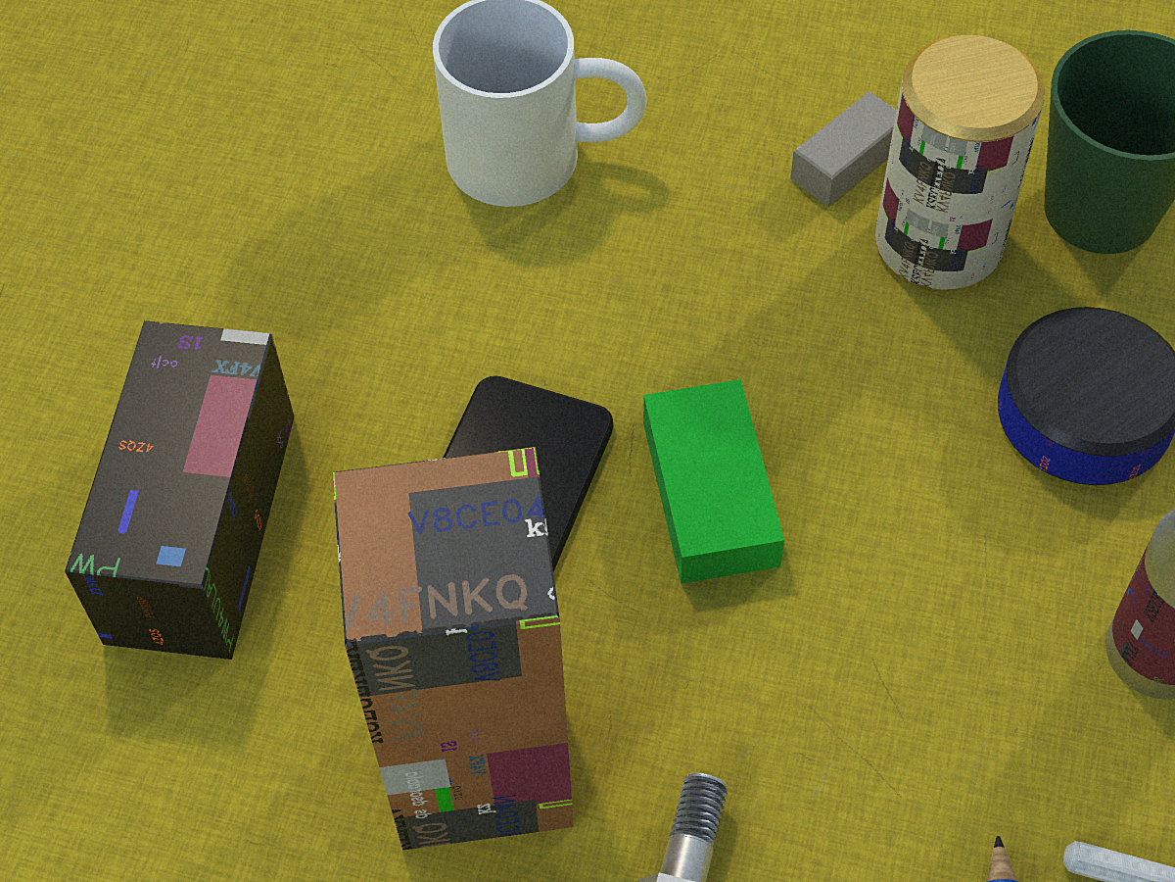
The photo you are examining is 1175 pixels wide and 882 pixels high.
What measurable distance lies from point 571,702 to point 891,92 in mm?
402

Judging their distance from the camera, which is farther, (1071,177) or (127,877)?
(1071,177)

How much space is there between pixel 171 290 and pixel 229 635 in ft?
0.696

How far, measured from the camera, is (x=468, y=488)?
683 mm

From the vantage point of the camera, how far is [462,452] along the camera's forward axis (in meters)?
0.917

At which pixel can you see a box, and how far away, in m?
(456, 644), 0.662 m

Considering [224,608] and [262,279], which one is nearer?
[224,608]

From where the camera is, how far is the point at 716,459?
0.892m

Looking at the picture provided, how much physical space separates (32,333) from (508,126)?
0.264 metres

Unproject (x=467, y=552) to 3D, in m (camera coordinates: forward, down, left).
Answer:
(0.669, 0.039, 0.042)

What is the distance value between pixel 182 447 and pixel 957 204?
0.380 m

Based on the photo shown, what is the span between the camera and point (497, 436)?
36.28 inches

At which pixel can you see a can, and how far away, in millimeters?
(1089, 396), 896 millimeters

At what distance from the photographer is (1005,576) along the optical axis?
2.904 feet

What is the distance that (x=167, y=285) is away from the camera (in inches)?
38.74

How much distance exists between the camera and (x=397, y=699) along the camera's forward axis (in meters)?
0.692

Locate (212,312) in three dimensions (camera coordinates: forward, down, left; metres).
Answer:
(0.975, -0.066, 0.191)

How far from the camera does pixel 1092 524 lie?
2.949 ft

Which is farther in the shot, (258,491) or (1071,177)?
(1071,177)
